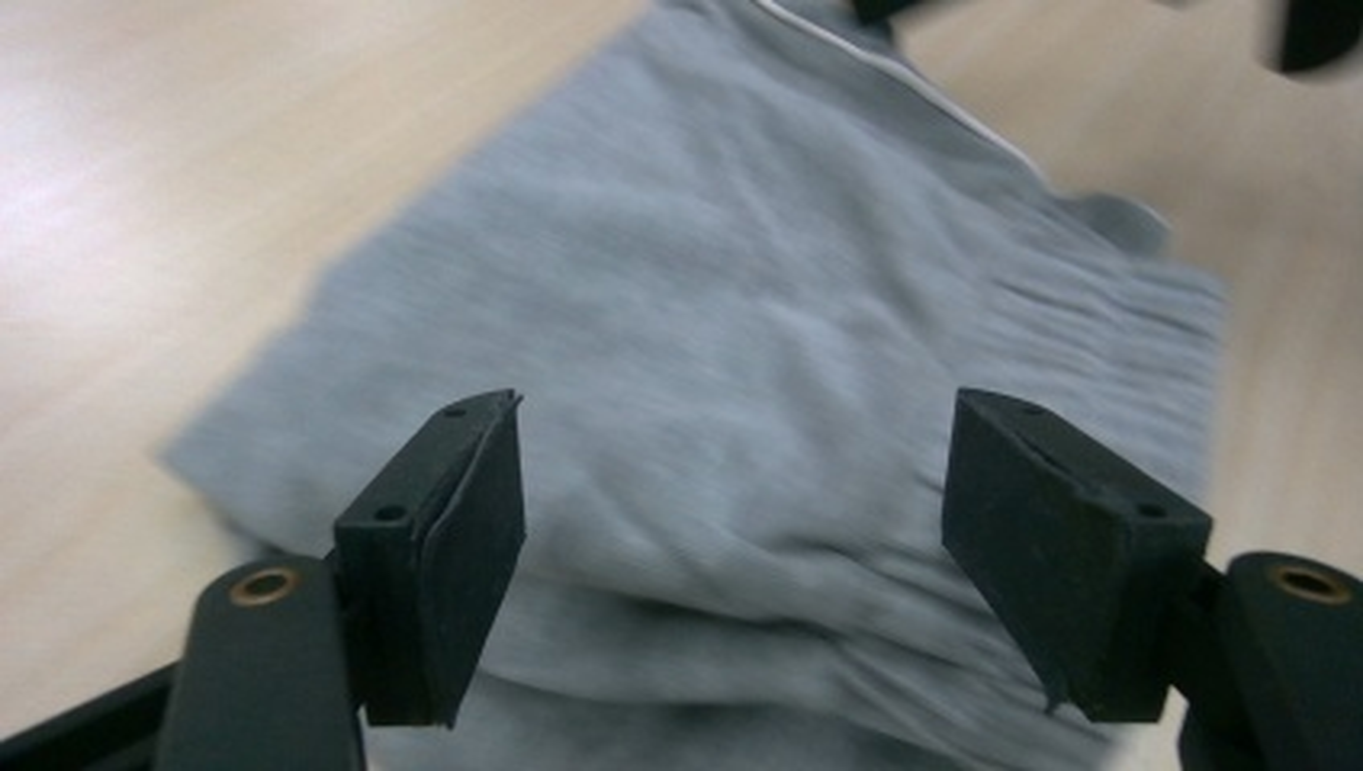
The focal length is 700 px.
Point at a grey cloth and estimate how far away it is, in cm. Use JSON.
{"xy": [757, 322], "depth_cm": 18.3}
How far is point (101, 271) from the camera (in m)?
0.195
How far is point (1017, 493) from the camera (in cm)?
7.8
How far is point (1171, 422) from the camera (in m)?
0.193
